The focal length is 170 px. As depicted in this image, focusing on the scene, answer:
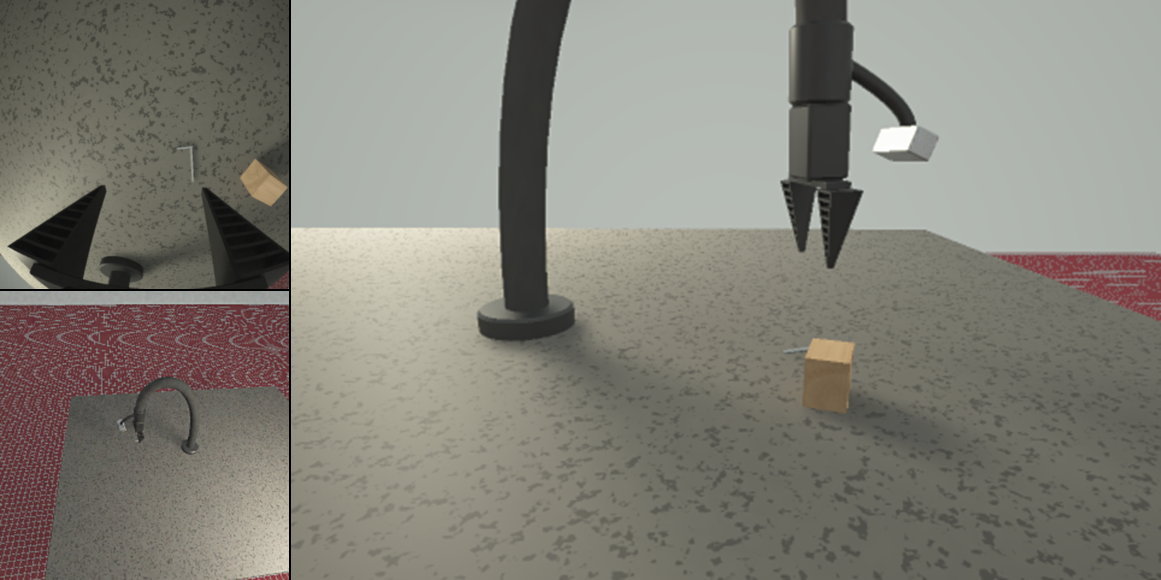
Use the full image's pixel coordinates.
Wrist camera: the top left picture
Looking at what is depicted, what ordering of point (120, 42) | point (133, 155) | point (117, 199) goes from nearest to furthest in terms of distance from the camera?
point (120, 42)
point (133, 155)
point (117, 199)

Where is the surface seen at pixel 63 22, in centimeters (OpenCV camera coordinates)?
(-9.4, -12.9, 13.8)

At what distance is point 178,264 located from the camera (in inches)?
10.36

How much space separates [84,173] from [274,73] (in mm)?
247

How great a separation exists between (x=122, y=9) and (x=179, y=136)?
144 mm

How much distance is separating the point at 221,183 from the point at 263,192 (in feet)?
0.177

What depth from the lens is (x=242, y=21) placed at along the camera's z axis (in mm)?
115

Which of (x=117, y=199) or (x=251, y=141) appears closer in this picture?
(x=251, y=141)

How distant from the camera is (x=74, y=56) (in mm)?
152

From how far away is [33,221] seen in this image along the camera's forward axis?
27.2 centimetres

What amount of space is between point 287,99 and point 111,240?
1.062 feet

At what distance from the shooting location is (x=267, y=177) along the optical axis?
0.445ft

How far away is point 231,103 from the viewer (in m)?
0.149

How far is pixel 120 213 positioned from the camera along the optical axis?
0.221 m

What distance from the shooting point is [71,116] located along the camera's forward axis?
0.580ft

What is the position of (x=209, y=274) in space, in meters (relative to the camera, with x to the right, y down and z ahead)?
(0.129, 0.292, 0.278)
